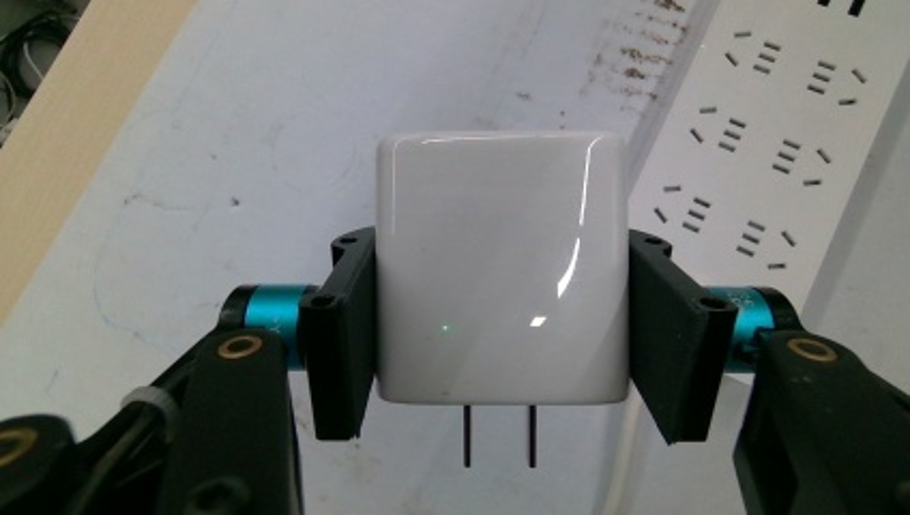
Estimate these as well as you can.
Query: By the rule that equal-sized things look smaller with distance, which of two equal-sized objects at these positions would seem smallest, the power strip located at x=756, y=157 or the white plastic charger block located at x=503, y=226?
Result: The power strip.
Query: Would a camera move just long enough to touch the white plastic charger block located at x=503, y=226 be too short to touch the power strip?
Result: Yes.
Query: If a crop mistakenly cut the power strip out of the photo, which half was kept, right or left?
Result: Left.
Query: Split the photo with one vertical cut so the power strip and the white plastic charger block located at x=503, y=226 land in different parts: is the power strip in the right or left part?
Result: Right.
